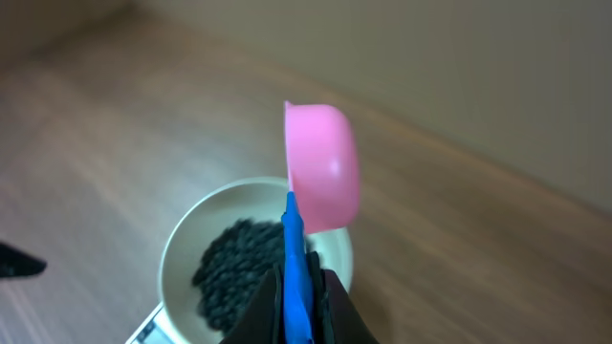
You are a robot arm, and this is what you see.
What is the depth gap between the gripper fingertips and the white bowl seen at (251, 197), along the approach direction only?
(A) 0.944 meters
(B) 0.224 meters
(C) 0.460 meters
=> (B) 0.224 meters
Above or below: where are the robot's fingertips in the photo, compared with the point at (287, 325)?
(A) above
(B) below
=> (A) above
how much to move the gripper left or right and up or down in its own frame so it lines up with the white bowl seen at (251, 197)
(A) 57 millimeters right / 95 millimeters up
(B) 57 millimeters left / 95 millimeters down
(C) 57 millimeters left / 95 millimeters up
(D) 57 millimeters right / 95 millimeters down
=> (B) 57 millimeters left / 95 millimeters down
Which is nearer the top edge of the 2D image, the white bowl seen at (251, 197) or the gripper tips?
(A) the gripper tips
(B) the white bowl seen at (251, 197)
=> (B) the white bowl seen at (251, 197)
